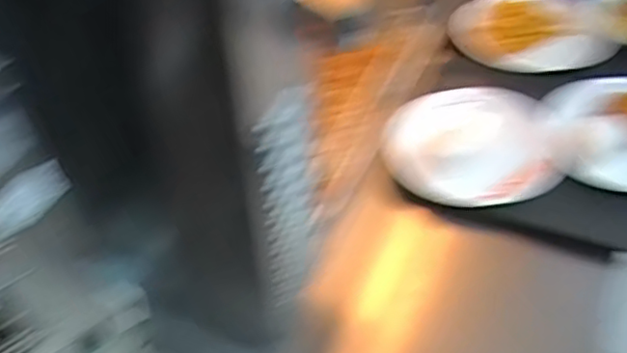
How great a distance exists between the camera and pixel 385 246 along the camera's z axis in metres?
0.928

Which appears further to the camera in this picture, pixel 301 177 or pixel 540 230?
pixel 540 230

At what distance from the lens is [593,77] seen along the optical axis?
999 mm

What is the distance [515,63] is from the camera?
41.58 inches

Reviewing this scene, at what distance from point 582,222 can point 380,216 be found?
0.863ft

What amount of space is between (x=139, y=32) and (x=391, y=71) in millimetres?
472

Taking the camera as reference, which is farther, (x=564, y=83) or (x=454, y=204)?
(x=564, y=83)

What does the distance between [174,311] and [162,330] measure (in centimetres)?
2.9

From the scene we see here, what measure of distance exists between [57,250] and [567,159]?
0.654 metres

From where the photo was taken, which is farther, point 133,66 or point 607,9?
point 607,9

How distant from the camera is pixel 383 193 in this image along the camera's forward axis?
0.894 m

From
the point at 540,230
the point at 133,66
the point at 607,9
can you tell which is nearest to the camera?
the point at 133,66

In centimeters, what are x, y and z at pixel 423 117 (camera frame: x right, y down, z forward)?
(15.9, -8.5, 93.1)

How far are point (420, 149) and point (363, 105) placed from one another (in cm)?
10.2

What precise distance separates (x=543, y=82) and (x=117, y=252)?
682mm

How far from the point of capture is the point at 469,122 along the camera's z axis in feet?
3.048

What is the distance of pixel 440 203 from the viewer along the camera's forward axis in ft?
2.876

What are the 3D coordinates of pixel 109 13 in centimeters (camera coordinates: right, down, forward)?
(-18.3, -14.6, 58.0)

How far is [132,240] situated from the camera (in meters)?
0.728

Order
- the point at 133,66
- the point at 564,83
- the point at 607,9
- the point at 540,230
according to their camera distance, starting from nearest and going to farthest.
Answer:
the point at 133,66, the point at 540,230, the point at 564,83, the point at 607,9

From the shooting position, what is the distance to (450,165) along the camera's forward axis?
0.901 metres

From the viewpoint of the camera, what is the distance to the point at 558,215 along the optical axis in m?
0.834

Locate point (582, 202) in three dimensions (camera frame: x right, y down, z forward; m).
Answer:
(0.353, 0.034, 0.849)
